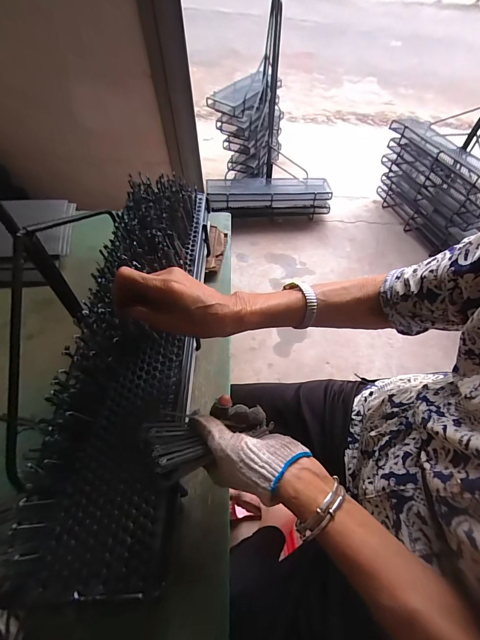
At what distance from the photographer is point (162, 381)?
1.339 feet

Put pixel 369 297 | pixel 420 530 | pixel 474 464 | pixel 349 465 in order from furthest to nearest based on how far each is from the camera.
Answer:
pixel 349 465
pixel 369 297
pixel 420 530
pixel 474 464

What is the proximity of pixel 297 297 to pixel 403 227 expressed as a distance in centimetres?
161.7

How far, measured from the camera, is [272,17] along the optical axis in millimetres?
1380

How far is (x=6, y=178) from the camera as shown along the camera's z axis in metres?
1.302

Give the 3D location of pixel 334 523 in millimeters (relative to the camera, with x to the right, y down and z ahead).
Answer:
(85, 177, 249)

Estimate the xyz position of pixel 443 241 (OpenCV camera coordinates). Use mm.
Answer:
(1067, -402, 1503)

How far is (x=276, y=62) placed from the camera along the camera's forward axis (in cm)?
175.7

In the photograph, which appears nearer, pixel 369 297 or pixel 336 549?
pixel 336 549

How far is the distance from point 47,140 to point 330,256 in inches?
54.25

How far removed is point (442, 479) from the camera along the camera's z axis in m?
0.245

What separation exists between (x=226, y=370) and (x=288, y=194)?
133.1cm

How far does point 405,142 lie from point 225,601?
1.876 metres

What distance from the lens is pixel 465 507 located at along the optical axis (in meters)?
0.222

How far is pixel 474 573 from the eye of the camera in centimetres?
21.5

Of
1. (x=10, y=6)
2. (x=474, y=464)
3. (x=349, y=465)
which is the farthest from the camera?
(x=10, y=6)

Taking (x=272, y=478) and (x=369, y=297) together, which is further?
(x=369, y=297)

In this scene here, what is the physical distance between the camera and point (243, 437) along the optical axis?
0.300 meters

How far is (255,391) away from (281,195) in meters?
1.274

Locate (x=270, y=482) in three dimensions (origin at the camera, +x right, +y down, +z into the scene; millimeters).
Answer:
(30, 145, 263)

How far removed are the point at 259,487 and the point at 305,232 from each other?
1548mm

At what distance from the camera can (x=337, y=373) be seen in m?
1.158

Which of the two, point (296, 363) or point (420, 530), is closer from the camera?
point (420, 530)
